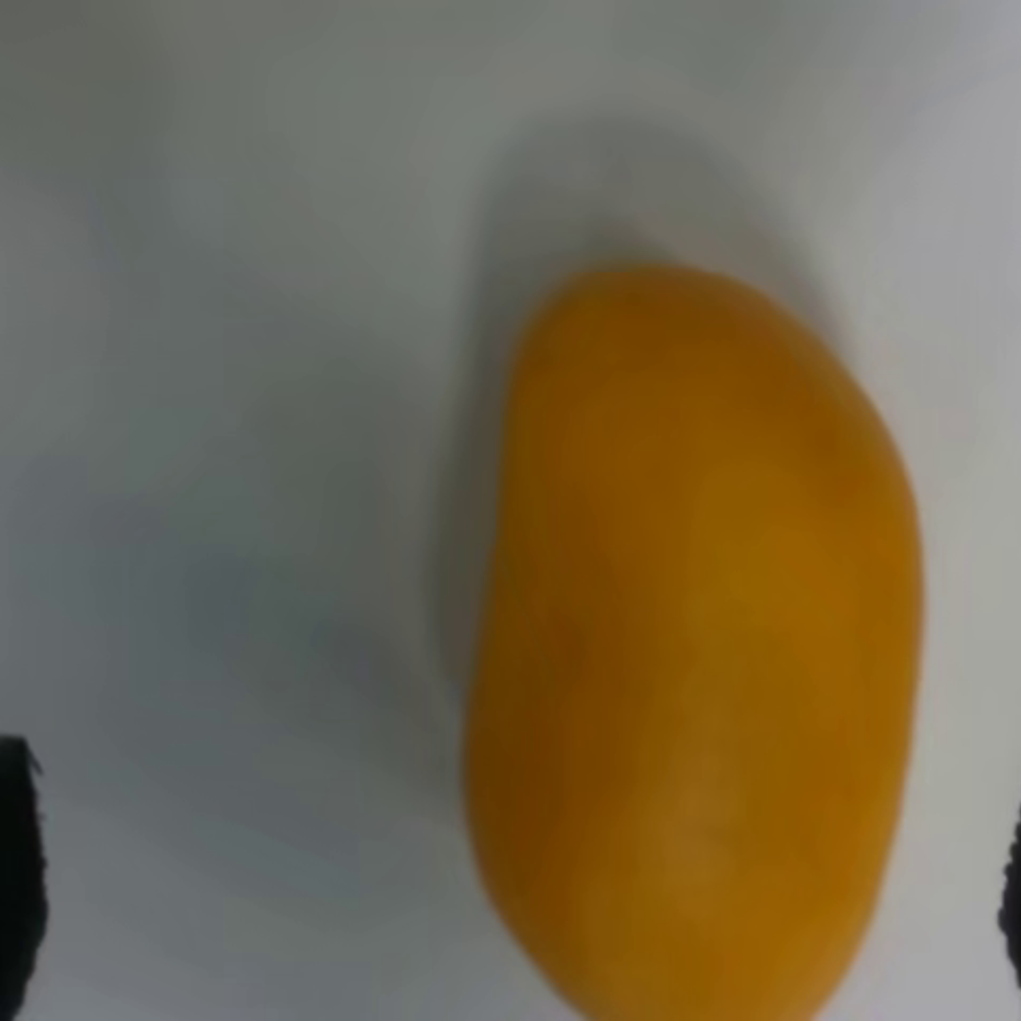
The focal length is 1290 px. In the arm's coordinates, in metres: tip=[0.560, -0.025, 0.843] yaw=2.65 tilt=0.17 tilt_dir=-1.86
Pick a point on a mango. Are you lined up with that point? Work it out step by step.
Mango: at (690, 637)
Where the gripper would land: (518, 634)
Offset right in the image ≈ 0.022 m
Offset up in the image ≈ 0.004 m
Image right, in the arm's axes = (cos(yaw), sin(yaw)) = (cos(2.65), sin(2.65)) = (-0.882, 0.472)
Image up, in the arm's axes = (-sin(yaw), cos(yaw)) = (-0.472, -0.882)
Move = offset right × image right + offset up × image up = 0.022 × (-0.882, 0.472) + 0.004 × (-0.472, -0.882) = (-0.021, 0.007) m
Target = tip + move = (0.560, -0.025) + (-0.021, 0.007) = (0.539, -0.018) m
Length of the move = √((-0.021)² + 0.007²) = 0.022 m
Lined up (within 0.02 m)? 0.022 ≥ 0.02, so no
